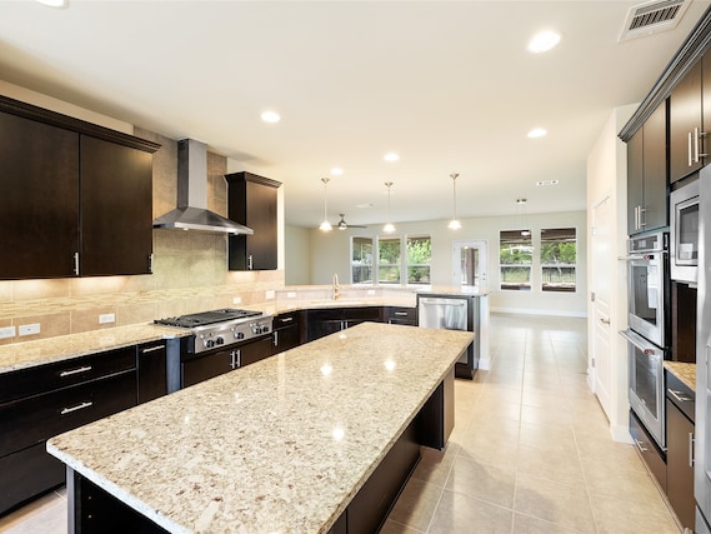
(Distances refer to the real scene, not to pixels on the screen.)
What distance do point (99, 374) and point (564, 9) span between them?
11.2 ft

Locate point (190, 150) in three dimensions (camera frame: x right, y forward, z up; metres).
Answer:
(-1.66, 3.31, 1.17)

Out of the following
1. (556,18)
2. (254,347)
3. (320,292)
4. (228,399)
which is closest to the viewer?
(228,399)

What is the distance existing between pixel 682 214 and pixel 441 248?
26.3ft

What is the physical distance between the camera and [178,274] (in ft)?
11.0

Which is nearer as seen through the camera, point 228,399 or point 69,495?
point 69,495

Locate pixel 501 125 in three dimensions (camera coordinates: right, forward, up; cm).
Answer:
(132, 305, 128)

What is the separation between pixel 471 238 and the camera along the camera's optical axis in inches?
370

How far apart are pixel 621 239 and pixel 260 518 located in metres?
3.13

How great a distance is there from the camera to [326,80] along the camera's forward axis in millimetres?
2264

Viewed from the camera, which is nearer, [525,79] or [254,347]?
[525,79]

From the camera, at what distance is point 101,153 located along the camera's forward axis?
98.5 inches

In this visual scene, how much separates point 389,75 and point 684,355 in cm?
242

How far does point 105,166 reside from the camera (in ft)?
8.31

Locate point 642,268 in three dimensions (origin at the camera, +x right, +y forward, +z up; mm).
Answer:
(1938, 2302, -10)

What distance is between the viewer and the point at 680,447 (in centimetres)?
172

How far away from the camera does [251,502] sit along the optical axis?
0.73m

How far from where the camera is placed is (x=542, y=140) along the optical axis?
135 inches

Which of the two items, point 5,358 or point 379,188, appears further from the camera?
point 379,188

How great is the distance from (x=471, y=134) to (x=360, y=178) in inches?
78.5

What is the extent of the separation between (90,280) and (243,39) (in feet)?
7.28

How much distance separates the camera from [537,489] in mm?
2119

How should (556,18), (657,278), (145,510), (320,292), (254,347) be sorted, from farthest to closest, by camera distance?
1. (320,292)
2. (254,347)
3. (657,278)
4. (556,18)
5. (145,510)
